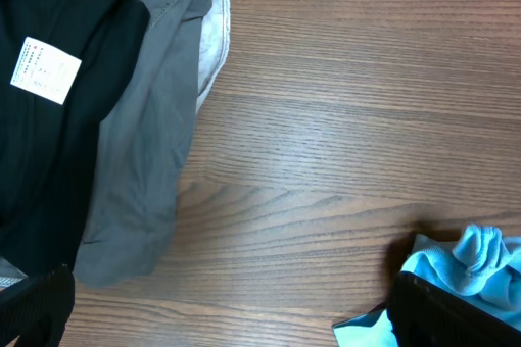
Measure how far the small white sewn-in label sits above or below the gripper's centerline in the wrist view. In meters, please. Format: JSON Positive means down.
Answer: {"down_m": -0.042}
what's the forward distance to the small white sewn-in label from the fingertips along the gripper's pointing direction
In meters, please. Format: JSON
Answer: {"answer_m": 0.108}
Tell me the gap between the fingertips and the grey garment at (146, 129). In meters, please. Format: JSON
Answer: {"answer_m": 0.169}
